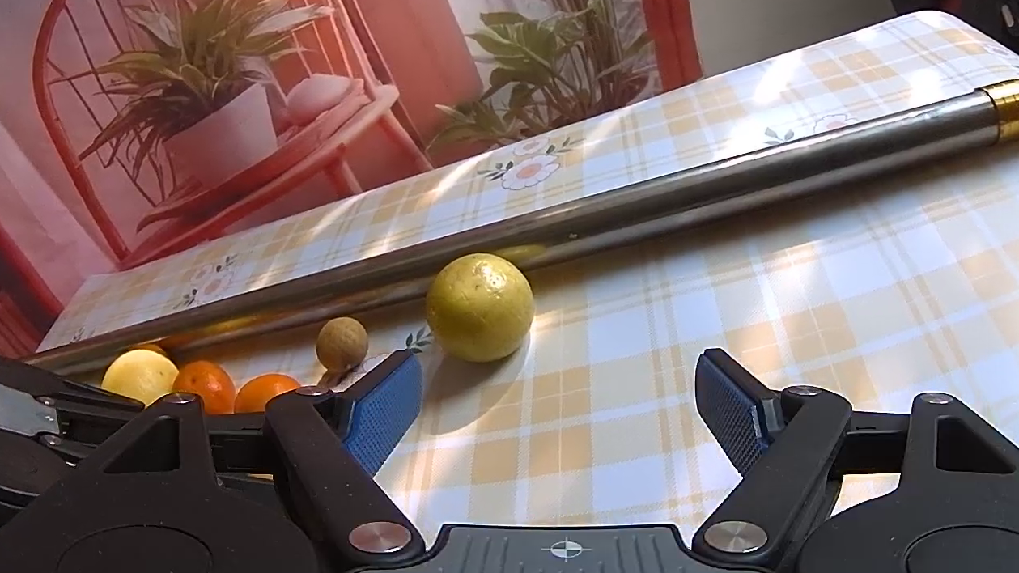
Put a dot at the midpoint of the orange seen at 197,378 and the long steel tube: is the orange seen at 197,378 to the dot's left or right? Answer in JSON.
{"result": "left"}
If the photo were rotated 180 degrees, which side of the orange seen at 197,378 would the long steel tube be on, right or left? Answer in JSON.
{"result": "left"}
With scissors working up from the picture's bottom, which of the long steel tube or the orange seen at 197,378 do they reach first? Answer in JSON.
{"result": "the orange"}
